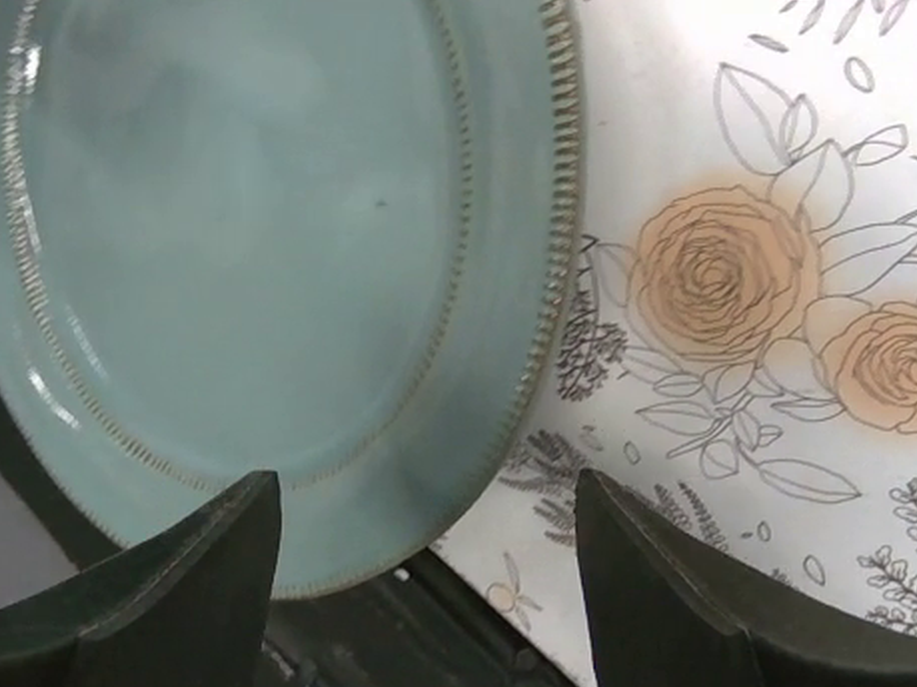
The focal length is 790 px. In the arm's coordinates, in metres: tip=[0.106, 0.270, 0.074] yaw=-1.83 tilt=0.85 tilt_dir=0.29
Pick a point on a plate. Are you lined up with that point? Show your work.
Plate: at (254, 202)
Spot straight below the gripper: (479, 465)
Offset right in the image ≈ -0.073 m
Offset up in the image ≈ 0.058 m
Image right, in the arm's axes = (cos(yaw), sin(yaw)) = (cos(-1.83), sin(-1.83)) = (-0.256, -0.967)
Image up, in the arm's axes = (-sin(yaw), cos(yaw)) = (0.967, -0.256)
Move = offset right × image right + offset up × image up = -0.073 × (-0.256, -0.967) + 0.058 × (0.967, -0.256) = (0.075, 0.056) m
Target = tip + move = (0.106, 0.270) + (0.075, 0.056) = (0.181, 0.326) m
Length of the move = √(0.075² + 0.056²) = 0.094 m
Lined up (within 0.02 m)? 0.094 ≥ 0.02, so no
